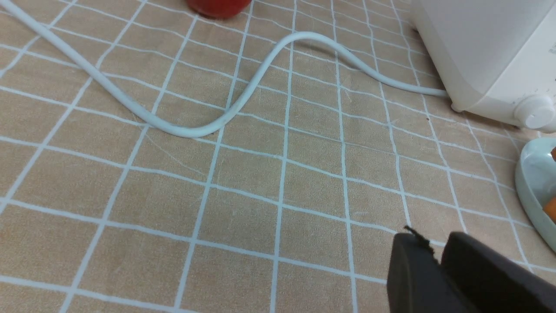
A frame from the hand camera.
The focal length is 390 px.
If you measured straight from the point at (534, 144) to the point at (507, 288) with a ruler, what would you get?
A. 0.356 metres
B. 1.496 metres
C. 0.730 metres
D. 3.066 metres
Answer: A.
I want to know how far the point at (88, 283) is from the camera.
A. 0.351 metres
B. 0.055 metres
C. 0.189 metres
D. 0.102 metres
Answer: C.
Of the point at (56, 273) and the point at (96, 14), which has the smaller depth?
A. the point at (56, 273)
B. the point at (96, 14)
Answer: A.
Let me know the depth of the point at (395, 257).
A. 0.077 metres
B. 0.110 metres
Answer: B.
Next: the point at (534, 144) or the point at (432, 290), which is closer to the camera?
A. the point at (432, 290)
B. the point at (534, 144)
Answer: A.
Let me know the depth of the point at (507, 288).
A. 0.086 metres
B. 0.040 metres
Answer: A.
